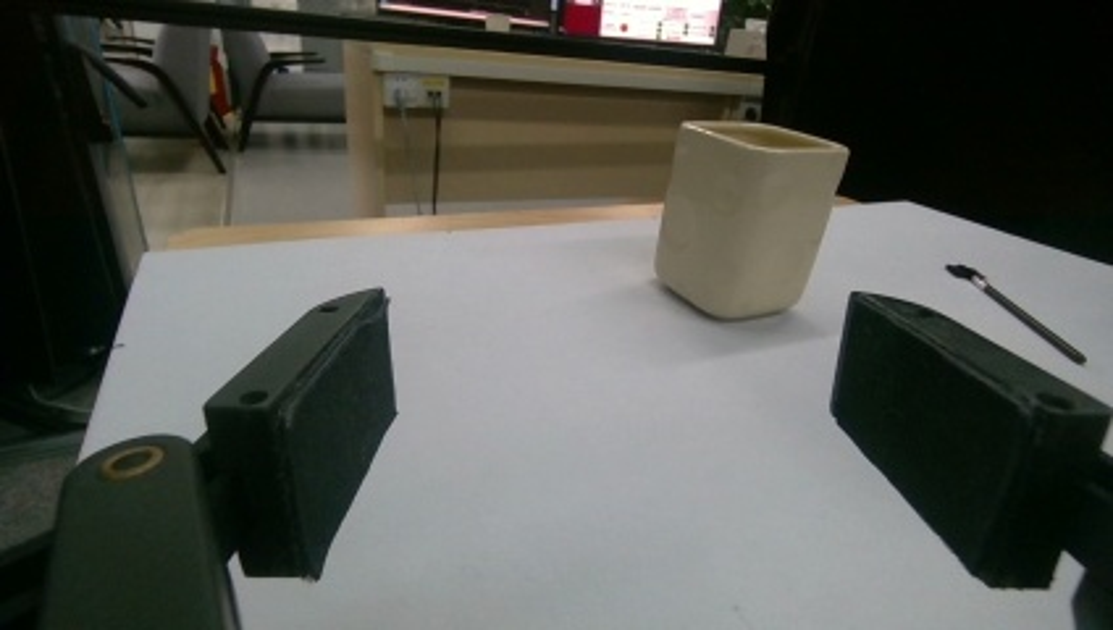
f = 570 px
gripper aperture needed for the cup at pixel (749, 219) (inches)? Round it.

4

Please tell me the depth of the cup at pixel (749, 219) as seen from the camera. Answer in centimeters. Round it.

32

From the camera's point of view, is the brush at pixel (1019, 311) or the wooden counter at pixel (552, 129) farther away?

wooden counter

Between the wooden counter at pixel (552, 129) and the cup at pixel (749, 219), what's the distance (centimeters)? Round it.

146

